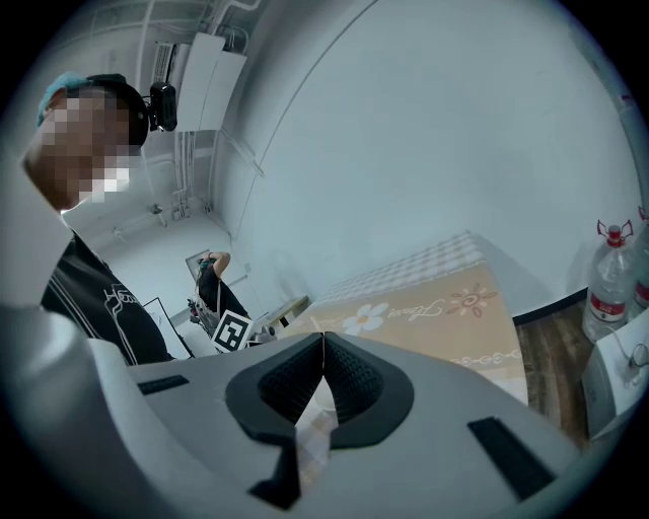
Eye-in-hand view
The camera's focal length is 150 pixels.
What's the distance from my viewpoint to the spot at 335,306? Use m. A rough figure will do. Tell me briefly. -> The spot at 335,306 lies at roughly 0.76 m from the camera.
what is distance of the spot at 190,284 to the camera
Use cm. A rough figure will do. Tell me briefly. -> The spot at 190,284 sits 176 cm from the camera.
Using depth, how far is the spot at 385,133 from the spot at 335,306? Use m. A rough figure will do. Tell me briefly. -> From the spot at 385,133 to the spot at 335,306 it is 0.91 m.
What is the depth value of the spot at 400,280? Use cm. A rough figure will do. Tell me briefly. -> Along the camera's viewing axis, the spot at 400,280 is 58 cm out.
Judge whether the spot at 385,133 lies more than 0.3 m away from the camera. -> Yes
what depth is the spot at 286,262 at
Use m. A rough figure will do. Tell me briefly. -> The spot at 286,262 lies at roughly 1.59 m from the camera.
